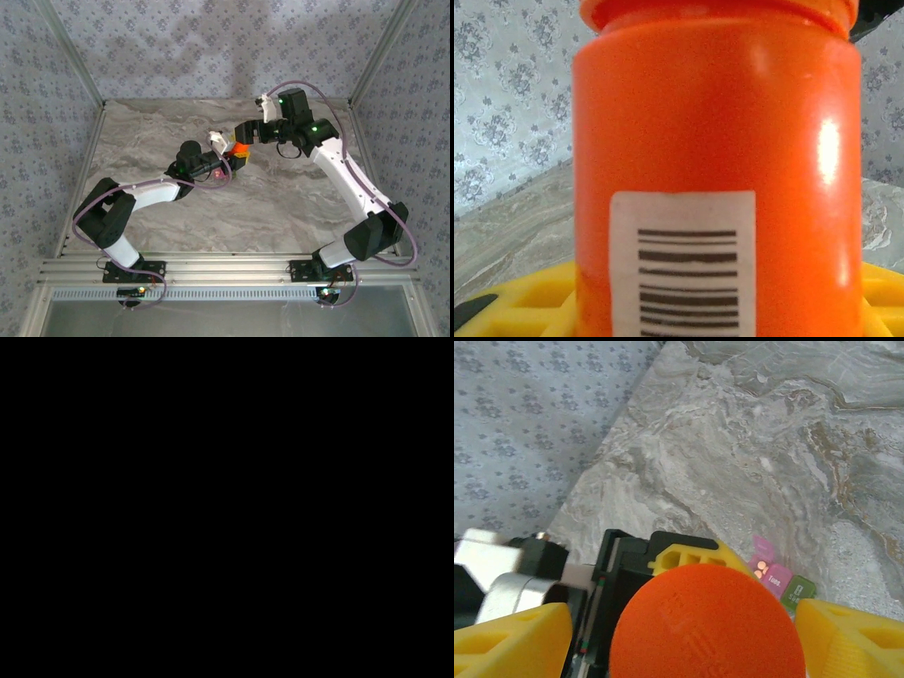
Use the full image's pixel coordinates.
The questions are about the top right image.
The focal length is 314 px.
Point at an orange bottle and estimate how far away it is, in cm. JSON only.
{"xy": [716, 156], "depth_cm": 4.4}
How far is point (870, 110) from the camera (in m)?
0.580
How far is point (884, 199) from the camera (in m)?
0.506
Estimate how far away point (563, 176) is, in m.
0.541
